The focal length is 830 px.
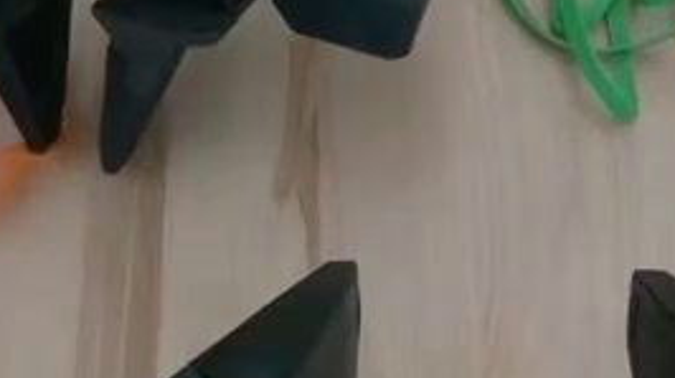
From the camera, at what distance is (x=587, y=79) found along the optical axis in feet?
0.799

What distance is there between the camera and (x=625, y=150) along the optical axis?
0.791 ft

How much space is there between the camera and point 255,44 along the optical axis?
26.7 centimetres

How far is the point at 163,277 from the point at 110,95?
0.186 ft

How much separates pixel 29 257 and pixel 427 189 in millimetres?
122

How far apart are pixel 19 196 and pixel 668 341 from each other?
222 millimetres

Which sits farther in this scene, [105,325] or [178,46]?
[105,325]

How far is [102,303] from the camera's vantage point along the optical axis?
0.253m

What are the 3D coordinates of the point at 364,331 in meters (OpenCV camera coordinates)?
(0.008, 0.041, 0.240)

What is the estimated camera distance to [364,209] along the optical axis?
9.78 inches

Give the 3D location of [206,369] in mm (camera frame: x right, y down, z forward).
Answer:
(-11, 16, 75)

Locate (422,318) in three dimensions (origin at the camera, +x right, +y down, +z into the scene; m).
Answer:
(0.025, 0.037, 0.238)

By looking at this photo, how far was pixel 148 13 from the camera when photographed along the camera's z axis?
201 millimetres

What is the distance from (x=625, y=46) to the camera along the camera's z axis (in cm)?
24.6

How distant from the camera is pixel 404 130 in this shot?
25.3 cm

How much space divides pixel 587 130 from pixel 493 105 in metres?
0.030

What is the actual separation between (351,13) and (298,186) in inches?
3.15

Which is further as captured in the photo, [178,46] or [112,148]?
[112,148]

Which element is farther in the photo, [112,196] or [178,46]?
[112,196]

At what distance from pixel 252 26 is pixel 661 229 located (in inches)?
5.61

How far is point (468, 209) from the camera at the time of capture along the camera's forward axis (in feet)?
0.800
